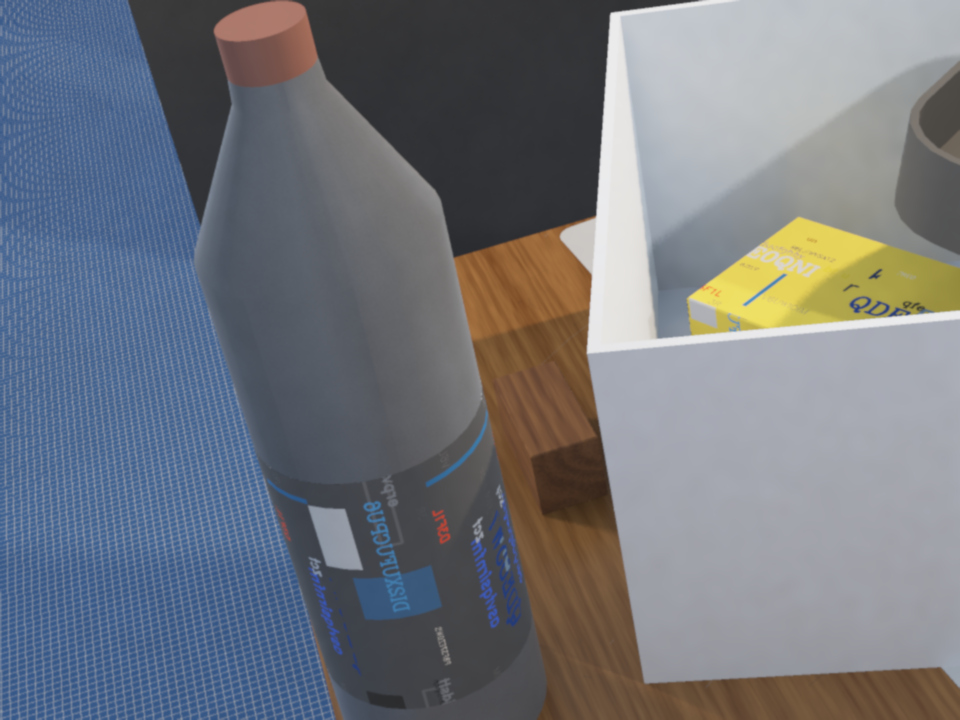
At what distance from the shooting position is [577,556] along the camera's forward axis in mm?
746

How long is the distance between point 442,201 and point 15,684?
3.029ft

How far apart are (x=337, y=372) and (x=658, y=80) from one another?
14.16 inches

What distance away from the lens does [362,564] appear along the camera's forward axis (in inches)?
23.17

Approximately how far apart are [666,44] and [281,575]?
1.237 metres

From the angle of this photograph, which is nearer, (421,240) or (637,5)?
(421,240)

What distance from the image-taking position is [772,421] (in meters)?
0.589

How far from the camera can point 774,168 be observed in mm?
859

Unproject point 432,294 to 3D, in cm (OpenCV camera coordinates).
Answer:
(-1.6, -2.2, 54.7)

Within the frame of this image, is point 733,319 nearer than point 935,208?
No

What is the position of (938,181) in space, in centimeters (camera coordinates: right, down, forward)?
(18.8, -7.3, 66.0)

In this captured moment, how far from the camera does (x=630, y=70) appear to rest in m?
0.834

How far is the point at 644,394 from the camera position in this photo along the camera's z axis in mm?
587

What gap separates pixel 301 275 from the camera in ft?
1.712

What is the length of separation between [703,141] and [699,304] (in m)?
0.117

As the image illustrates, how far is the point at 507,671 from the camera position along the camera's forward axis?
0.641 m

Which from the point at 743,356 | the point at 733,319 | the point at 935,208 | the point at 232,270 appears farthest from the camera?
the point at 733,319
